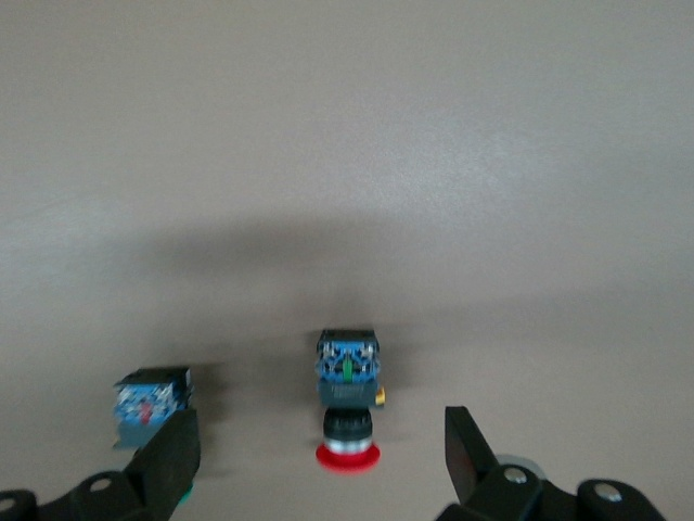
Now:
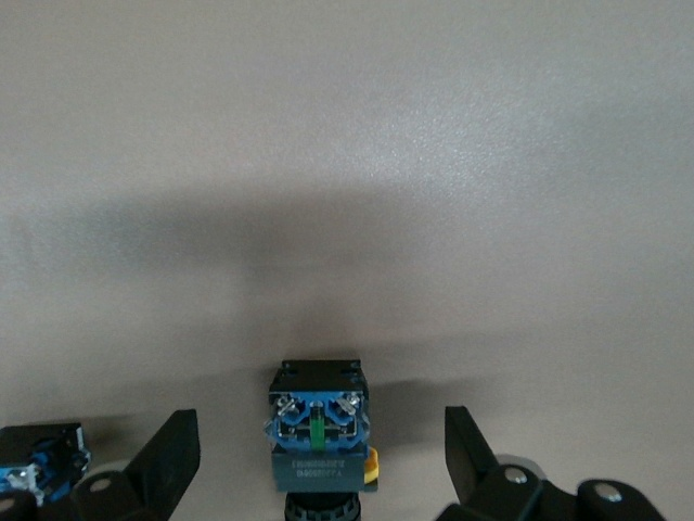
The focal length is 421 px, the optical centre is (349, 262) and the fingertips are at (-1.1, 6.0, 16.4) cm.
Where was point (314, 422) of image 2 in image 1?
[345, 363]
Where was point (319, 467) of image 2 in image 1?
[348, 391]
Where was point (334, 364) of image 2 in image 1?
[358, 332]
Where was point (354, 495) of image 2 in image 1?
[369, 413]
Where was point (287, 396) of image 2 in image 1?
[329, 346]
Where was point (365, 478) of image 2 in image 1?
[376, 401]
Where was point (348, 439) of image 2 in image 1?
[366, 374]
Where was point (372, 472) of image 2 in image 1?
[380, 397]
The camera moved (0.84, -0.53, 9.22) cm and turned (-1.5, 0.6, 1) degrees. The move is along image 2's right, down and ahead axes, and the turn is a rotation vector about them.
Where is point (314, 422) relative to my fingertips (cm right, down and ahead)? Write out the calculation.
In image 1: (345, 363)
Lens distortion: small
With the camera's turn undone = (345, 363) rotated by (1.5, -0.6, -1) degrees = (342, 352)
Parallax in y = 352 - 422 = -70 px
Pixels from centre = 352 - 262 = 90 px
Depth = (focal length · move down - pixels from centre · move ahead) / parallax = (421 · (-0.53) - 90 · 9.22) / (-70) = (-223.13 - 829.8) / (-70) = -1052.93 / (-70) = 15.0 cm
Right of the camera = (x - centre x) · depth / focal length = (314 - 349) · 15.0 / 421 = -1.2 cm
Down from the camera = (y - centre y) · depth / focal length = (422 - 262) · 15.0 / 421 = 5.7 cm
Offset = (right, down, depth) - fingertips = (-1.2, 5.7, 15.0) - (-1.1, 6.0, 16.4) = (-0.1, -0.3, -1.4) cm
Between the fingers? yes
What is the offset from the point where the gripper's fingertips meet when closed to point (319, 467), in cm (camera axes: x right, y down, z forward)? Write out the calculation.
In image 1: (348, 391)
Lens distortion: small
With the camera's turn undone = (348, 391) rotated by (1.5, -0.6, -1) degrees = (346, 379)
Parallax in y = 379 - 467 = -88 px
Pixels from centre = 379 - 262 = 117 px
Depth = (focal length · move down - pixels from centre · move ahead) / parallax = (421 · (-0.53) - 117 · 9.22) / (-88) = (-223.13 - 1078.74) / (-88) = -1301.87 / (-88) = 14.8 cm
Right of the camera = (x - centre x) · depth / focal length = (319 - 349) · 14.8 / 421 = -1.1 cm
Down from the camera = (y - centre y) · depth / focal length = (467 - 262) · 14.8 / 421 = 7.2 cm
Offset = (right, down, depth) - fingertips = (-1.1, 7.2, 14.8) - (-1.1, 6.0, 16.4) = (0.0, 1.2, -1.6) cm
Between the fingers? maybe
